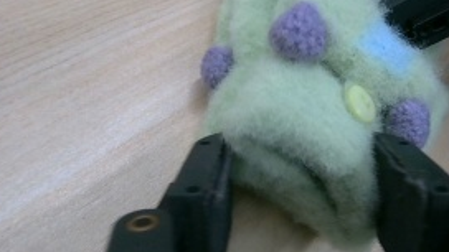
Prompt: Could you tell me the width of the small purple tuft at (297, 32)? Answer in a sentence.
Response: A grasp on the small purple tuft at (297, 32) requires a jaw opening of about 16 mm.

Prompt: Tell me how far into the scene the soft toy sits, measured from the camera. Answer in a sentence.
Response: The soft toy has a depth from the camera of 103 mm.

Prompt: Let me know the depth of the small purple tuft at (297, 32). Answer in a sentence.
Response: The camera sees the small purple tuft at (297, 32) at a depth of 98 mm.

